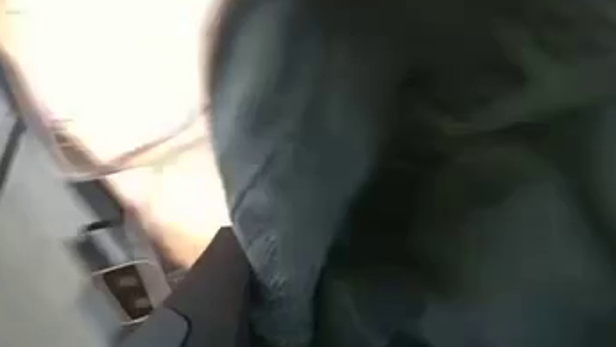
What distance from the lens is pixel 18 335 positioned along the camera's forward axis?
191.6cm

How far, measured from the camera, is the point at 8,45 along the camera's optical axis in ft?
1.685

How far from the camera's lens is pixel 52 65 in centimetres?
47.5

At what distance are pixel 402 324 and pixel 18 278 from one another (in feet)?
6.944

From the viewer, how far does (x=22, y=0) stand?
0.497 m

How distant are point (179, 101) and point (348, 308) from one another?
1.071 ft

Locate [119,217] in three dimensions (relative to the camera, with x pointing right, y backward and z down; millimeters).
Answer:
(-141, -420, 33)

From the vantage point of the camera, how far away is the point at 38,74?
48.8 centimetres

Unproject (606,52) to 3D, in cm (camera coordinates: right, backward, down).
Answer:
(7.1, -14.9, -2.9)

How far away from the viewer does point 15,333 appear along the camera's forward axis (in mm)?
1931

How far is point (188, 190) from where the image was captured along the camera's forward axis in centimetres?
39.0

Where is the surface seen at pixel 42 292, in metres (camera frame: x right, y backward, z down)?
(-0.873, -1.829, 0.392)

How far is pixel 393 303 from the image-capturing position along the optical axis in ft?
0.246

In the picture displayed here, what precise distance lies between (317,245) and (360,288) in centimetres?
1.4

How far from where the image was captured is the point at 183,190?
1.287 ft

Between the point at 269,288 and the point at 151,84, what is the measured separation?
0.345 metres

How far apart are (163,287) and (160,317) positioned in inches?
13.22
